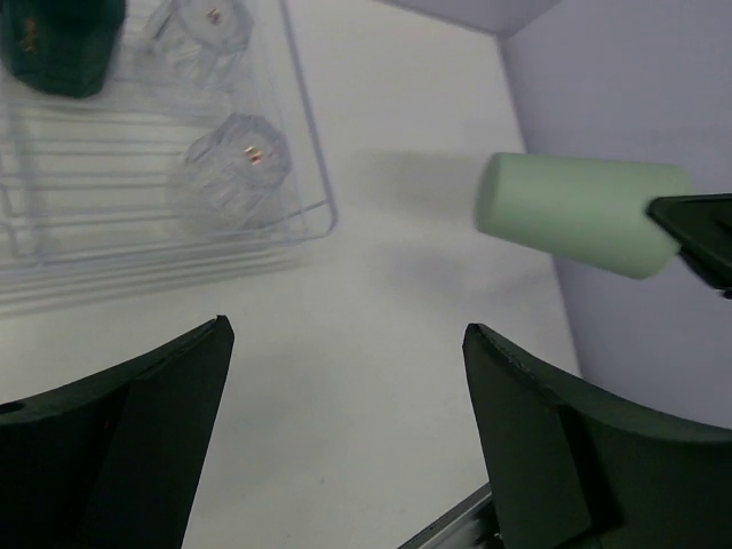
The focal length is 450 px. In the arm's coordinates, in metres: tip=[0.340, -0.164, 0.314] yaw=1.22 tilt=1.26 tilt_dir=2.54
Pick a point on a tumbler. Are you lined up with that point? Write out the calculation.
Tumbler: pixel (240, 160)
Going straight down, the gripper lands at: (137, 376)
Gap right in the picture ≈ 0.025 m
Gap up in the picture ≈ 0.159 m
Picture right, in the arm's axes = (cos(yaw), sin(yaw)) = (cos(1.22), sin(1.22)) = (0.344, 0.939)
Picture up, in the arm's axes = (-sin(yaw), cos(yaw)) = (-0.939, 0.344)
Move = gap right × picture right + gap up × picture up = 0.025 × (0.344, 0.939) + 0.159 × (-0.939, 0.344) = (-0.141, 0.078) m
New position = tip + move = (0.340, -0.164) + (-0.141, 0.078) = (0.199, -0.086) m
Length of the move = √((-0.141)² + 0.078²) = 0.161 m
Lined up (within 0.02 m)? 0.161 ≥ 0.02, so no
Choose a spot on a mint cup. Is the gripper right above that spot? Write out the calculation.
Mint cup: pixel (571, 215)
Going straight down, the gripper lands at: (137, 376)
Gap right in the picture ≈ 0.203 m
Gap up in the picture ≈ 0.107 m
Picture right, in the arm's axes = (cos(yaw), sin(yaw)) = (cos(1.22), sin(1.22)) = (0.344, 0.939)
Picture up, in the arm's axes = (-sin(yaw), cos(yaw)) = (-0.939, 0.344)
Move = gap right × picture right + gap up × picture up = 0.203 × (0.344, 0.939) + 0.107 × (-0.939, 0.344) = (-0.031, 0.227) m
New position = tip + move = (0.340, -0.164) + (-0.031, 0.227) = (0.309, 0.063) m
Length of the move = √((-0.031)² + 0.227²) = 0.229 m
Lined up (within 0.02 m)? 0.229 ≥ 0.02, so no
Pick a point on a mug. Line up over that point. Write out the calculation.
Mug: pixel (57, 40)
Going straight down, the gripper lands at: (137, 376)
Gap right in the picture ≈ -0.104 m
Gap up in the picture ≈ 0.211 m
Picture right, in the arm's axes = (cos(yaw), sin(yaw)) = (cos(1.22), sin(1.22)) = (0.344, 0.939)
Picture up, in the arm's axes = (-sin(yaw), cos(yaw)) = (-0.939, 0.344)
Move = gap right × picture right + gap up × picture up = -0.104 × (0.344, 0.939) + 0.211 × (-0.939, 0.344) = (-0.234, -0.025) m
New position = tip + move = (0.340, -0.164) + (-0.234, -0.025) = (0.106, -0.189) m
Length of the move = √((-0.234)² + (-0.025)²) = 0.235 m
Lined up already (within 0.02 m)? 0.235 ≥ 0.02, so no
